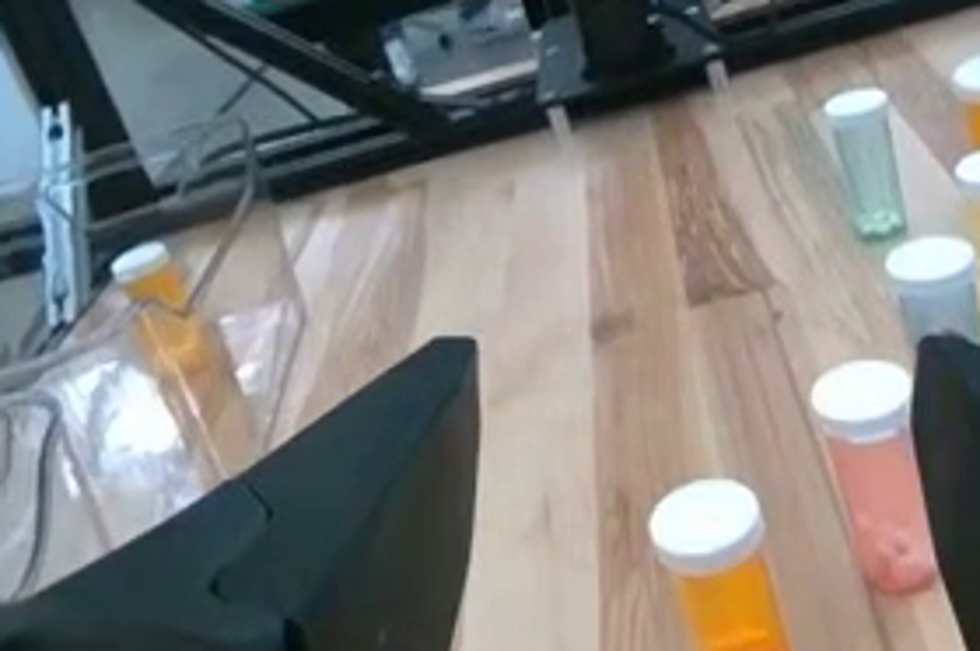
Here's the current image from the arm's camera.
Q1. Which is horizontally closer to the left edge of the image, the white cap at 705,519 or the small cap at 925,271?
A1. the white cap

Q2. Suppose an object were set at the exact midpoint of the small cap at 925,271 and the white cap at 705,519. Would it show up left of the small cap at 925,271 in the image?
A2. yes

